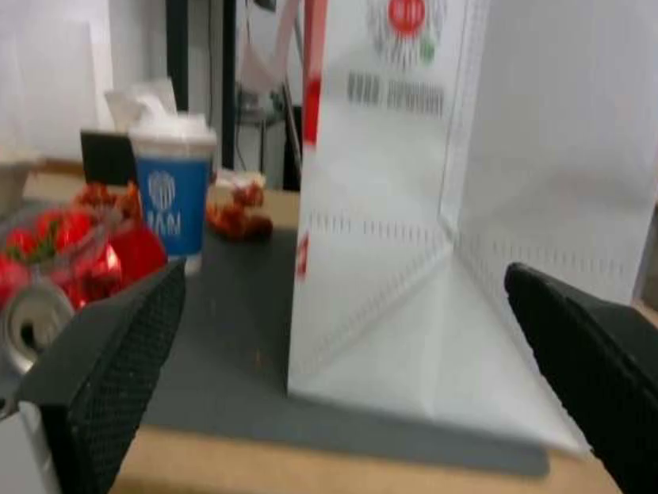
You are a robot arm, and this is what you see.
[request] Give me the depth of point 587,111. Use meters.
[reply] 0.207
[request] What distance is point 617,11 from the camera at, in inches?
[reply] 7.8
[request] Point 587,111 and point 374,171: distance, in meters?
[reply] 0.114
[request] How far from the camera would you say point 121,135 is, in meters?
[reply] 0.710
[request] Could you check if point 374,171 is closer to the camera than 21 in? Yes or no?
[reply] Yes
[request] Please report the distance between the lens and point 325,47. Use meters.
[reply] 0.221
